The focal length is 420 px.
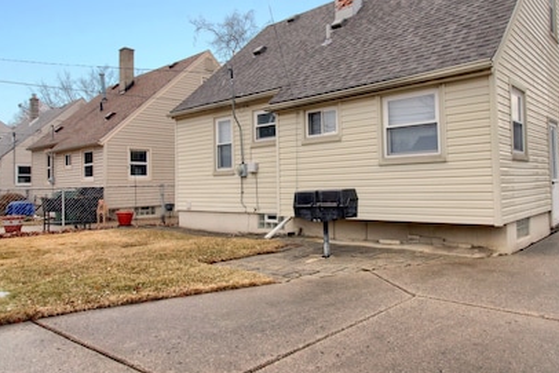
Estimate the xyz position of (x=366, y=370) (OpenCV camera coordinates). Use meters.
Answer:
(0.61, 1.28, 2.90)

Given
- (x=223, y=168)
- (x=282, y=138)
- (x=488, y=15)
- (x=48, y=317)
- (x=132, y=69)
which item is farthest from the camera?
(x=132, y=69)

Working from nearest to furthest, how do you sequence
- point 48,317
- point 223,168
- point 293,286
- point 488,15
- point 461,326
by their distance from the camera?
1. point 461,326
2. point 48,317
3. point 293,286
4. point 488,15
5. point 223,168

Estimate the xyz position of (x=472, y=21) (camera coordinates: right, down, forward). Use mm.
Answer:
(3783, -3228, 7998)

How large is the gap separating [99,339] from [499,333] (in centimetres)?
345

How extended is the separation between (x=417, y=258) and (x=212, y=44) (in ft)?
73.7

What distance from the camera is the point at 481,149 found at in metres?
7.16

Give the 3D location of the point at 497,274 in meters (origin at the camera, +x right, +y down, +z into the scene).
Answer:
(3.08, 1.24, 5.78)

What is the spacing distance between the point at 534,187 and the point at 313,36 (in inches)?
288

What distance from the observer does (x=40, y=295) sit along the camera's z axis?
512cm

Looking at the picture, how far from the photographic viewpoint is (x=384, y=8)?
35.6ft

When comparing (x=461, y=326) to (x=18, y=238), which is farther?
(x=18, y=238)

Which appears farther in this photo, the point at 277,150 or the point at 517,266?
the point at 277,150

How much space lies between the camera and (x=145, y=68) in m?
21.9

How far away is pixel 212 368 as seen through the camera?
3.04 metres

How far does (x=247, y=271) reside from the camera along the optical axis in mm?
6340

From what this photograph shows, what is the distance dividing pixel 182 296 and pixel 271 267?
1910 mm

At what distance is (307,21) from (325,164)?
6.42 metres

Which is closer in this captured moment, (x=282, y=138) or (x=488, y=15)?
(x=488, y=15)

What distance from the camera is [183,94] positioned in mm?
20243

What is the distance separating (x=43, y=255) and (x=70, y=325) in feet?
16.2

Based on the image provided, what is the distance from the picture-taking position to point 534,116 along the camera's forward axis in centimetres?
906

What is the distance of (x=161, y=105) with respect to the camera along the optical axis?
1956 centimetres
